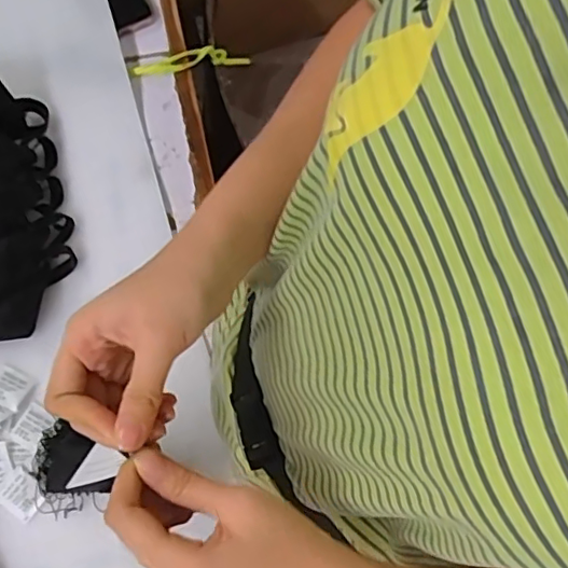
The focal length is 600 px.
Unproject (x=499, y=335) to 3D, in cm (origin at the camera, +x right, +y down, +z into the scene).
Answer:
(7.0, 1.9, 21.6)

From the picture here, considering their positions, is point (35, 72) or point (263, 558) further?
point (35, 72)

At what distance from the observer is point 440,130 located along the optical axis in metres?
0.23

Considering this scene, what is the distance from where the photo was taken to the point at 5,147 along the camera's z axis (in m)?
0.57

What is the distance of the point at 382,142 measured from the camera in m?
0.25

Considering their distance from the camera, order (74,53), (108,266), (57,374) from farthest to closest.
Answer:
(74,53), (108,266), (57,374)

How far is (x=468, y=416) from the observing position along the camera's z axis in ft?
0.71

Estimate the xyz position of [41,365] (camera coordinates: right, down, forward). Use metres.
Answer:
(-0.243, 0.081, 0.572)

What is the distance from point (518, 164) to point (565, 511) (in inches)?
4.33

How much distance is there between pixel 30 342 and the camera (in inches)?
22.60

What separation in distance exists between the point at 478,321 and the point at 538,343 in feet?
0.07

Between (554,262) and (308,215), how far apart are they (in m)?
0.13

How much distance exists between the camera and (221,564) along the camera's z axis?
255mm

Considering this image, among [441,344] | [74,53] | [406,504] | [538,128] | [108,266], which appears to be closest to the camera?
[538,128]

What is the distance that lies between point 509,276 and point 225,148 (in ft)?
2.59

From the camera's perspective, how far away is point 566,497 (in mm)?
196

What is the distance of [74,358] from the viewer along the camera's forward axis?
292mm

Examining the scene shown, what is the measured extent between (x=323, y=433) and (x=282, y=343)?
6.1cm

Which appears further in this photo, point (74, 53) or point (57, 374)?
point (74, 53)

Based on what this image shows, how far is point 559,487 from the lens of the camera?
197mm

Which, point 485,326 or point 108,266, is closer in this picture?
point 485,326

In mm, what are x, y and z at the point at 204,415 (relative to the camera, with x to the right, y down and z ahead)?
(-77, 127, 562)

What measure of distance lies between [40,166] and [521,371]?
553 mm
